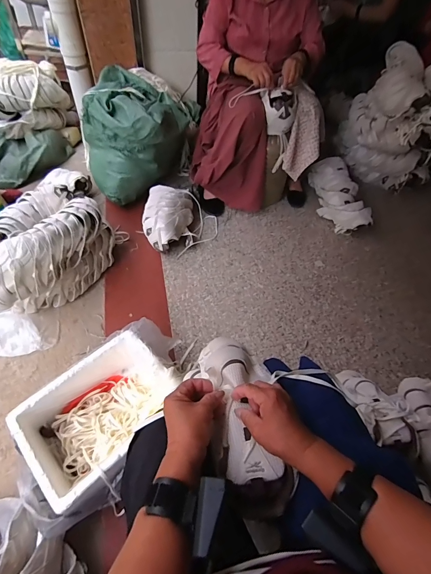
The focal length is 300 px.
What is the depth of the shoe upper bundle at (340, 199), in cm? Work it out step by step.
Edge pixels: (317, 161), (354, 230)
Physical size ≈ 36.7 cm
Size in the image = sqrt((354 - 317)^2 + (230 - 161)^2) = 78 px
Depth = focal length * physical size / size in the image = 300 * 36.7 / 78 = 141.2 cm
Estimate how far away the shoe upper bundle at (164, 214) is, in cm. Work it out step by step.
Edge pixels: (164, 185), (164, 252)
Physical size ≈ 27.3 cm
Size in the image = 252 - 185 = 67 px
Depth = focal length * physical size / size in the image = 300 * 27.3 / 67 = 122.2 cm
